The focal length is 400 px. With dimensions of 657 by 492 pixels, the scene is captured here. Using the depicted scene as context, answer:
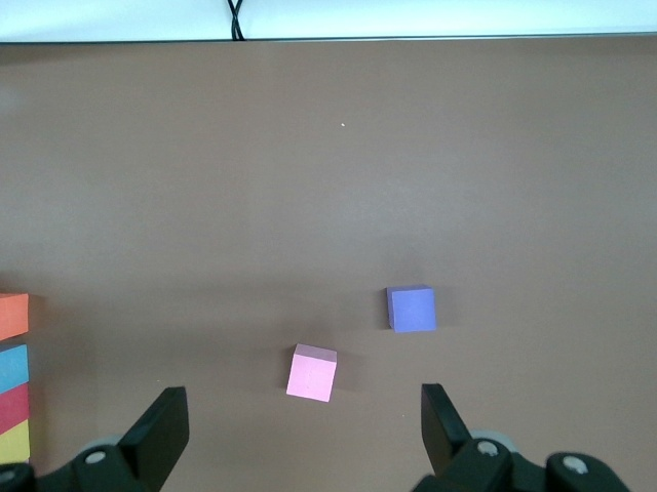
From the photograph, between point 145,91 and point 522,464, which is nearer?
point 522,464

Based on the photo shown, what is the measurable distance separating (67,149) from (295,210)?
375mm

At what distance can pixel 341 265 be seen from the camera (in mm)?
625

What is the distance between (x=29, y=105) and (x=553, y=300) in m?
0.886

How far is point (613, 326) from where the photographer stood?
624mm

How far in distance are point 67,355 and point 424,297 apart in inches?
22.34

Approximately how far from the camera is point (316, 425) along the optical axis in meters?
0.629

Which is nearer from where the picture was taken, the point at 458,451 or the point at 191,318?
the point at 458,451

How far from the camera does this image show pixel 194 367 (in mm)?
628

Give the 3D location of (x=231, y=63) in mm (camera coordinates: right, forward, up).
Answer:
(-156, 620, 290)

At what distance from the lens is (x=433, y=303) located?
0.564 metres

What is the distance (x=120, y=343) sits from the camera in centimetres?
62.8

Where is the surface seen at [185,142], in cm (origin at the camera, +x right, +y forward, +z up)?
(-22.9, 62.2, 16.5)

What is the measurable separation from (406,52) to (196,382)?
0.617m

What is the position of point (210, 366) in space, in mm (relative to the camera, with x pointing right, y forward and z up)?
(-190, 628, -189)

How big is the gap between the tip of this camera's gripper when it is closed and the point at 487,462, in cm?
8.3

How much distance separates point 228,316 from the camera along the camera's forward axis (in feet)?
2.055

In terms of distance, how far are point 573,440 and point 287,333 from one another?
19.14 inches

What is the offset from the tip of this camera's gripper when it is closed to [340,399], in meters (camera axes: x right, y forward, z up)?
(0.025, 0.465, -0.181)

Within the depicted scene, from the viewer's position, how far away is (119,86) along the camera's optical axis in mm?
622

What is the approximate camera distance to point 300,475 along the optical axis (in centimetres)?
63.0

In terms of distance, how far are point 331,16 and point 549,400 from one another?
0.698 m

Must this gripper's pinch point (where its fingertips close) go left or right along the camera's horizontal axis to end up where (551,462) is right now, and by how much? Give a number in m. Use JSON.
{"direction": "right", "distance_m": 0.066}

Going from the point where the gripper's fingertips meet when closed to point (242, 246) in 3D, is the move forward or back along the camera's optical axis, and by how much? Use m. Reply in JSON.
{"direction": "forward", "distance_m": 0.461}
